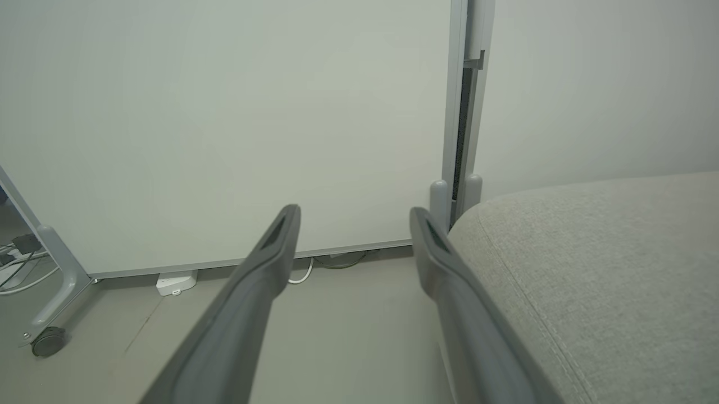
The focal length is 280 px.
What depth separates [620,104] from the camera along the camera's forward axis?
55.1 centimetres

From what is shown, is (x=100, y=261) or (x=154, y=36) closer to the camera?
(x=154, y=36)

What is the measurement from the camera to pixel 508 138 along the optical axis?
58.5 centimetres

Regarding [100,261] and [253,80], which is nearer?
[253,80]

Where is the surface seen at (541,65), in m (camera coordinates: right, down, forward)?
(0.354, -0.259, 0.509)

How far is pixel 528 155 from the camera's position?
607 mm

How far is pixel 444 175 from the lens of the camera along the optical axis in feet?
2.03

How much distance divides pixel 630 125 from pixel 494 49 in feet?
1.25

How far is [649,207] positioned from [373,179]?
0.44 m

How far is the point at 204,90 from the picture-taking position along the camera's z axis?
49.4cm

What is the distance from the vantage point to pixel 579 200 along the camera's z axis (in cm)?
31.0

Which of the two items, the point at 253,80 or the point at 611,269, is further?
the point at 253,80

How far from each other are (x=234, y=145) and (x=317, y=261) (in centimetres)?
38.9

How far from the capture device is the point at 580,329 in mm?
191

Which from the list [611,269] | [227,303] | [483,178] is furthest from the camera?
[483,178]

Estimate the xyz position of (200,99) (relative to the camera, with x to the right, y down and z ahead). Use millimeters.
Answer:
(-289, -189, 501)

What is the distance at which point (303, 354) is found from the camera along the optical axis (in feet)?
1.80

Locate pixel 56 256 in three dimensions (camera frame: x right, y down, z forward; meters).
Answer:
(-0.744, 0.139, 0.641)

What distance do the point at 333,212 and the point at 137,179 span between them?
1.400 feet

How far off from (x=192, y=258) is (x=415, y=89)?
2.167 feet

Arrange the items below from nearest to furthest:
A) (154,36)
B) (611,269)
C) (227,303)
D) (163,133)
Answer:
(227,303), (611,269), (154,36), (163,133)

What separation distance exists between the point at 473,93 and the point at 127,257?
0.89m

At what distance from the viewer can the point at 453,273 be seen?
0.244 feet
